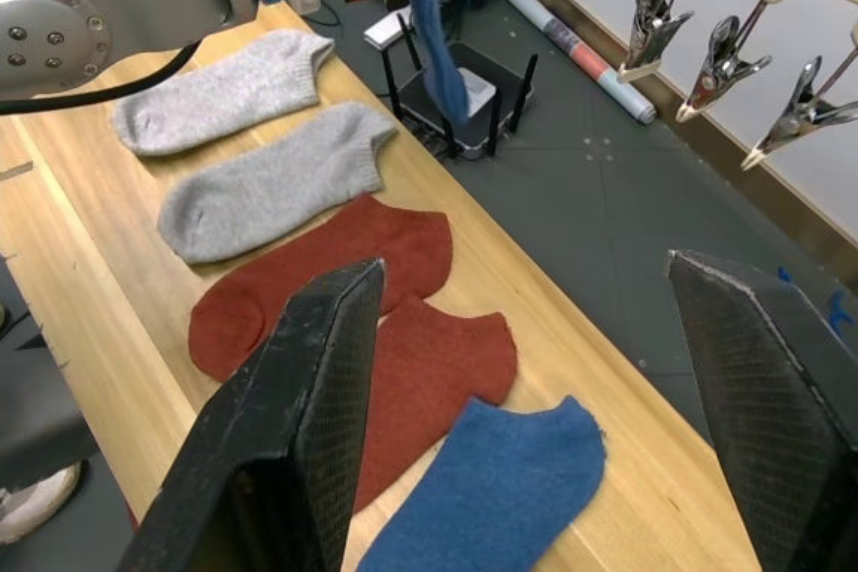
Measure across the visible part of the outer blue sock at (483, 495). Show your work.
Real size ≈ 8.3 cm
Edge pixels: (433, 462), (551, 542)
Apparent size = √((551 − 433)² + (542 − 462)²) = 143 px
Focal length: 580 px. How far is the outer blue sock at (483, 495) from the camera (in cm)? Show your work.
Distance = focal length × real size ÷ apparent size = 580 × 8.3 ÷ 143 = 33.7 cm
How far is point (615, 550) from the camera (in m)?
0.345
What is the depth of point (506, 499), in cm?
35.3
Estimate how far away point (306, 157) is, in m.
0.457
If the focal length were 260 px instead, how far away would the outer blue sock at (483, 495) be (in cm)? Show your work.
Distance = focal length × real size ÷ apparent size = 260 × 8.3 ÷ 143 = 15.1 cm
